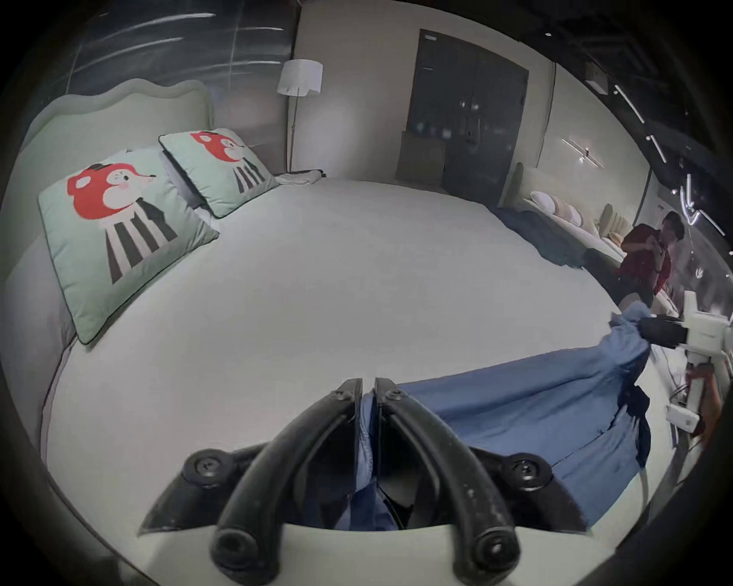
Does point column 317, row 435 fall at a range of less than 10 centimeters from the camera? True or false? True.
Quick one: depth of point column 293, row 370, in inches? About 9.2 inches.
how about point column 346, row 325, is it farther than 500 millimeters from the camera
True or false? False.
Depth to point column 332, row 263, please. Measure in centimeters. About 40.8 centimeters.
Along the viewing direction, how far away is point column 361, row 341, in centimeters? About 27.8 centimeters.
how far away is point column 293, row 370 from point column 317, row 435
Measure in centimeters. About 18.7 centimeters.
